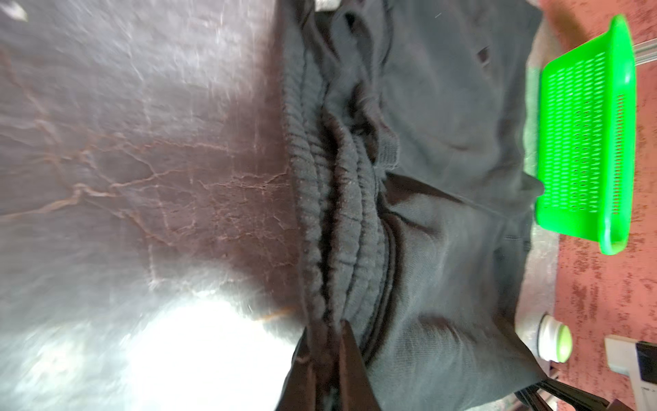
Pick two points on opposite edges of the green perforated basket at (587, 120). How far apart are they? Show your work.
Real size ≈ 31.3 cm
Edges: (583, 237), (590, 40)
Apparent size = √((590 − 583)² + (237 − 40)²) = 197 px
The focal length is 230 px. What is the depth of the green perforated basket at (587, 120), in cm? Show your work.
Distance from the camera = focal length × real size / apparent size = 230 × 31.3 / 197 = 36.5 cm
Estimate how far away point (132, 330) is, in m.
0.121
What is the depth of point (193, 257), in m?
0.135
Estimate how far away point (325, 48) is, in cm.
15.9
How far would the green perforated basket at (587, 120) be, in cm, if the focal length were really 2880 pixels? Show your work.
Distance from the camera = focal length × real size / apparent size = 2880 × 31.3 / 197 = 457.6 cm
